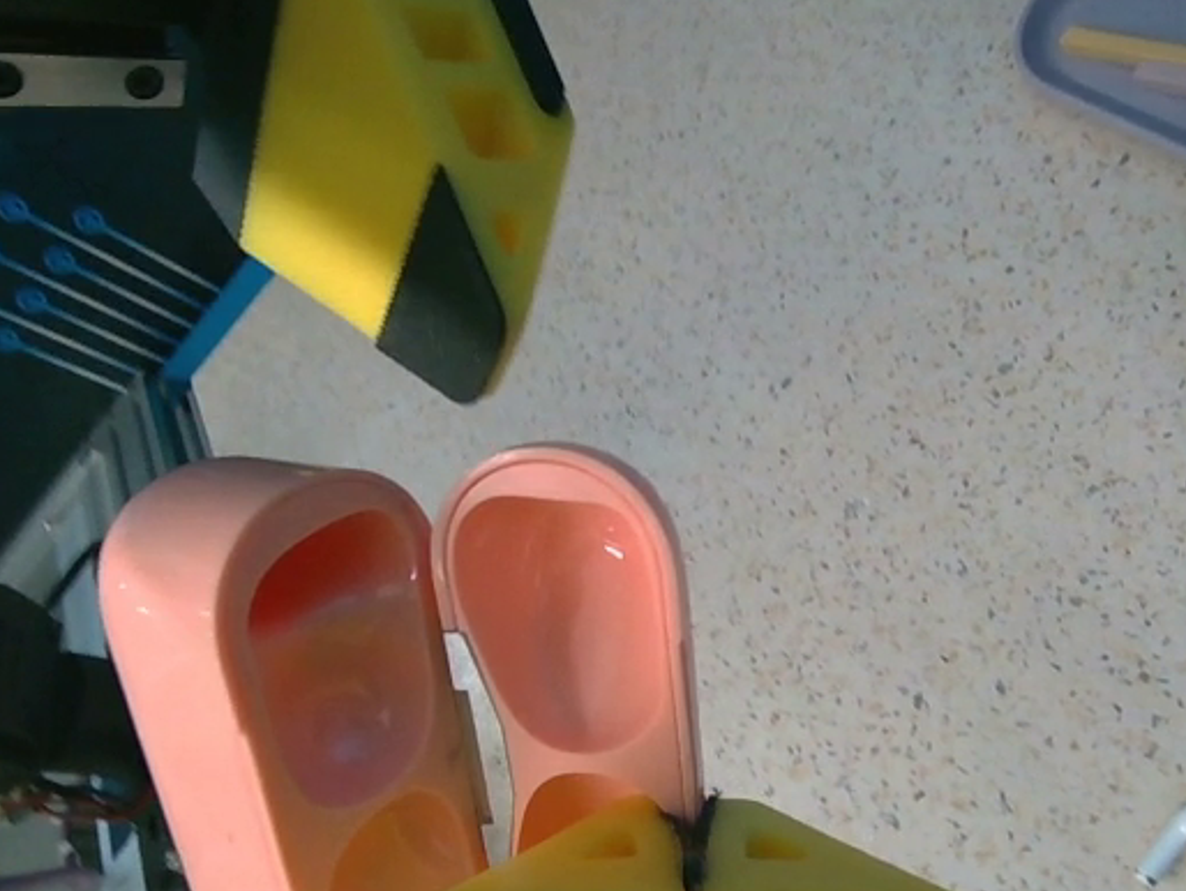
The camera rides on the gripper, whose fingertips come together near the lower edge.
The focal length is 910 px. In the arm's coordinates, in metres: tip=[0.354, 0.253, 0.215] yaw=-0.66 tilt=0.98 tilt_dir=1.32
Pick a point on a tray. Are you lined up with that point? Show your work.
Tray: at (1166, 15)
Spot straight below the gripper: (1070, 877)
Error right in the image ≈ 0.082 m
Error up in the image ≈ 0.280 m
Image right, in the arm's axes = (cos(yaw), sin(yaw)) = (cos(-0.66), sin(-0.66)) = (0.790, -0.613)
Image up, in the arm's axes = (-sin(yaw), cos(yaw)) = (0.613, 0.790)
Move = error right × image right + error up × image up = 0.082 × (0.790, -0.613) + 0.280 × (0.613, 0.790) = (0.236, 0.171) m
Goal = tip + move = (0.354, 0.253) + (0.236, 0.171) = (0.590, 0.424) m
Distance to move = √(0.236² + 0.171²) = 0.291 m
Lined up (within 0.02 m)? 0.291 ≥ 0.02, so no
